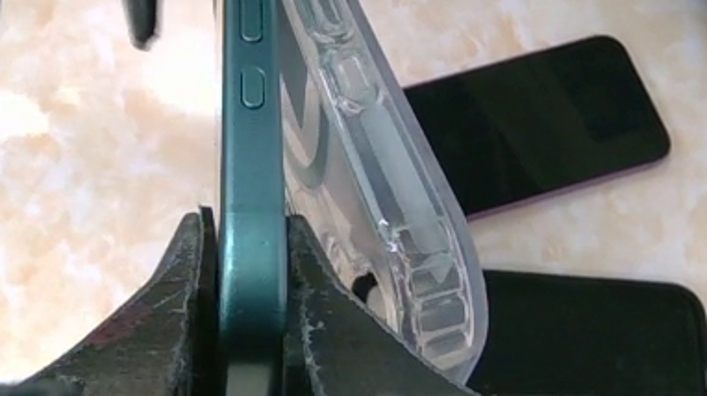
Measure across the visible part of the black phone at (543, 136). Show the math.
True span ≈ 6.8 cm
Opposite edges: (519, 57), (559, 189)
Span in pixels = √((559 - 519)² + (189 - 57)²) = 138 px
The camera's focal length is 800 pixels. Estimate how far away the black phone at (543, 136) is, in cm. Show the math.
Depth = focal length · true span / span in pixels = 800 · 6.8 / 138 = 39.4 cm
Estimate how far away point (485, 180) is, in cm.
37.2
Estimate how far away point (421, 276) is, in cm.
11.8
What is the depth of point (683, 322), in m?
0.342
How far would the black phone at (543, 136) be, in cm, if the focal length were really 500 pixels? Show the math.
Depth = focal length · true span / span in pixels = 500 · 6.8 / 138 = 24.6 cm
